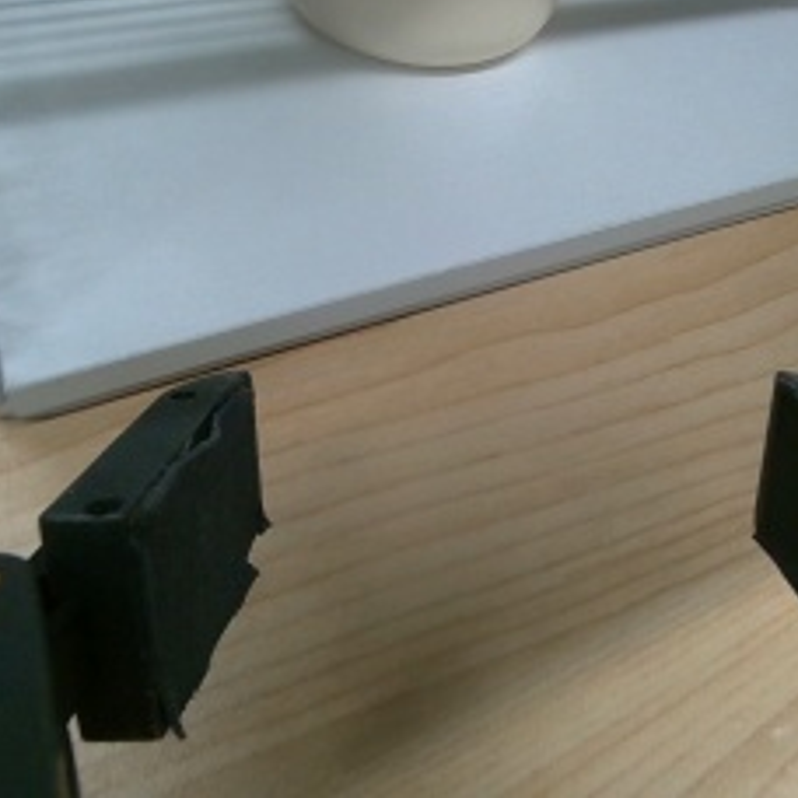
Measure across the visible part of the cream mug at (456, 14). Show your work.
Physical span ≈ 7.3 cm
Edge pixels: (299, 14), (551, 14)
Span in the image = 551 − 299 = 252 px
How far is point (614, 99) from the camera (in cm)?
22.2
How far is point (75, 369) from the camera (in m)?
0.15
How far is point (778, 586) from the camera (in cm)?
15.5
